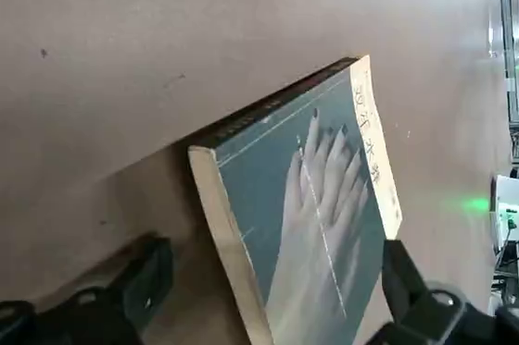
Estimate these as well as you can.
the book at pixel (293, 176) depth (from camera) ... 18.6 cm.
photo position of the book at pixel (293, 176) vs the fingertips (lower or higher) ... Higher.
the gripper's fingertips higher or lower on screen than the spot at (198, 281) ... Higher.
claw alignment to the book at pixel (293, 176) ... Right: 0.5 cm, then up: 2.2 cm.
